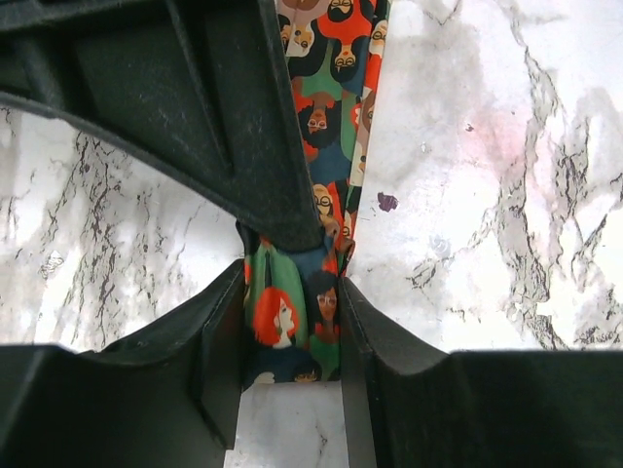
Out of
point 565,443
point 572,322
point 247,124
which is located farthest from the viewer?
point 572,322

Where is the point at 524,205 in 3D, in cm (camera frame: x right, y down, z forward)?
(8.9, -1.4, 16.0)

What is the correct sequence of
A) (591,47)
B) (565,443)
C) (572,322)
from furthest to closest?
(591,47), (572,322), (565,443)

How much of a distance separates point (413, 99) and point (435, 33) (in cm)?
3.5

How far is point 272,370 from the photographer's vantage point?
0.131 metres

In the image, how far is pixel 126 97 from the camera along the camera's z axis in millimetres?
106

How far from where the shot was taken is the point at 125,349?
0.239ft

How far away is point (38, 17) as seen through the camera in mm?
87

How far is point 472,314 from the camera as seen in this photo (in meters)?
0.152

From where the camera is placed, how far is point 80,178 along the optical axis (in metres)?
0.162

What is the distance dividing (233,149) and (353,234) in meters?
0.060

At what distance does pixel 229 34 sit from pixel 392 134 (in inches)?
3.36

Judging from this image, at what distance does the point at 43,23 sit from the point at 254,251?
0.266 feet

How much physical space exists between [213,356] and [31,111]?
0.079 meters

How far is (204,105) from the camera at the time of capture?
0.103m

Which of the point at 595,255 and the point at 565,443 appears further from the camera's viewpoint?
the point at 595,255

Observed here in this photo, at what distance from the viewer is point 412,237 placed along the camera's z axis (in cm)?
15.8

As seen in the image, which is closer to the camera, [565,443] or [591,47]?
[565,443]

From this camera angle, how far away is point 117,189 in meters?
0.161

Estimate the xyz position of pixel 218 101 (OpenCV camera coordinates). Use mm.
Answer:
(-27, -39, 108)

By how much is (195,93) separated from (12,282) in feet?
0.388

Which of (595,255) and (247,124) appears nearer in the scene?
(247,124)

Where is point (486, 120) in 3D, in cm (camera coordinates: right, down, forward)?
(7.6, -5.2, 16.6)
